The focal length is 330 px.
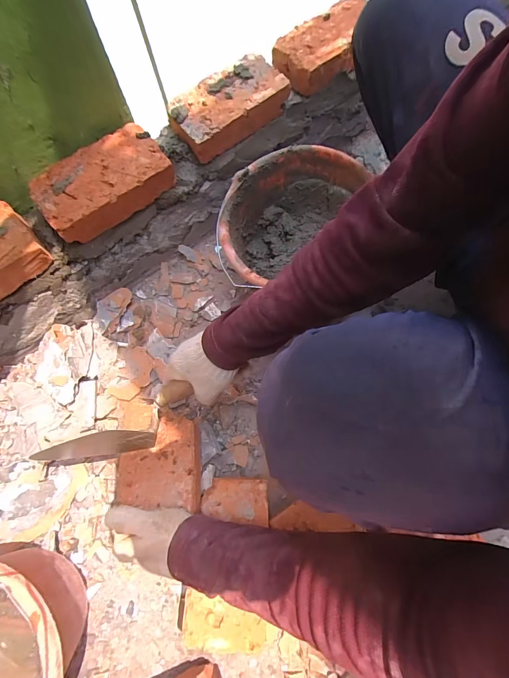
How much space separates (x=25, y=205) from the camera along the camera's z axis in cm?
51.8

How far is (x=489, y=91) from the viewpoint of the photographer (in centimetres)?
19.7

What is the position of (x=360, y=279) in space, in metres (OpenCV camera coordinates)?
(0.099, -0.056, 0.307)

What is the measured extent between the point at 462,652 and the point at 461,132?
12.84 inches

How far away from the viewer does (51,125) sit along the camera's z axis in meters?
0.454

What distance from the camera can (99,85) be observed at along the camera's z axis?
464mm

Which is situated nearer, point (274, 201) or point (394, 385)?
point (394, 385)

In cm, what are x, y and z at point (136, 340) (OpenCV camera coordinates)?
(-20.9, 0.2, 58.0)

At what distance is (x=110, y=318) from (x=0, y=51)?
356mm

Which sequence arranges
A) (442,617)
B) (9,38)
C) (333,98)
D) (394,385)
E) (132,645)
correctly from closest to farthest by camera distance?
(394,385) < (442,617) < (9,38) < (132,645) < (333,98)

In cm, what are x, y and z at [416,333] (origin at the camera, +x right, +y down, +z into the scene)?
(9.9, -0.3, 20.0)

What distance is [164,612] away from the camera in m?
0.452

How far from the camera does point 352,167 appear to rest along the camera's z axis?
512mm

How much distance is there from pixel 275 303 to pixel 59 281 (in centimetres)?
37.8

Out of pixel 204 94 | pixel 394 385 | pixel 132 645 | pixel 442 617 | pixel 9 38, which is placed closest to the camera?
pixel 394 385

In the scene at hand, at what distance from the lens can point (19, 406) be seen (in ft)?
1.748

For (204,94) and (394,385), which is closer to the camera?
(394,385)

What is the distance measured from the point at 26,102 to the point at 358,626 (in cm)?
66.2

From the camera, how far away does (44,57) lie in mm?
401

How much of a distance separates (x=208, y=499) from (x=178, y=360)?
19.9 centimetres

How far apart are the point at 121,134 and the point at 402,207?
17.74 inches

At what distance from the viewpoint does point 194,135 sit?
50.4cm
